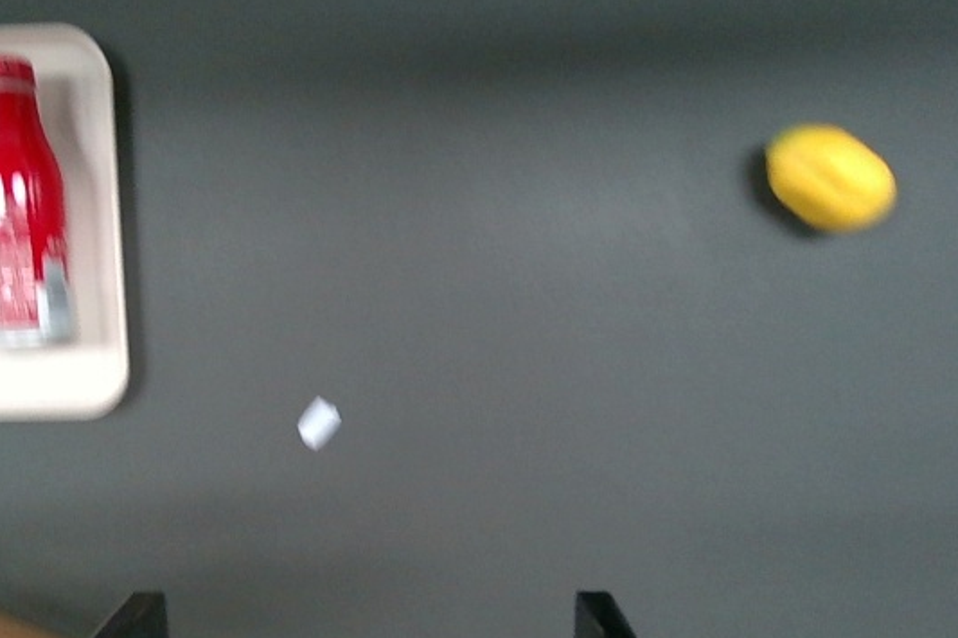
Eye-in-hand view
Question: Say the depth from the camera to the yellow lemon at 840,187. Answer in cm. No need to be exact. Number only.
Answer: 45

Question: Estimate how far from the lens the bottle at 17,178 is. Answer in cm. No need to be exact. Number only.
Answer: 46

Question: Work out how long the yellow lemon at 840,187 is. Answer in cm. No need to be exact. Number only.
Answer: 8

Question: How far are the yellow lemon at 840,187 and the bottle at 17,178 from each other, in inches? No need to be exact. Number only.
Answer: 21

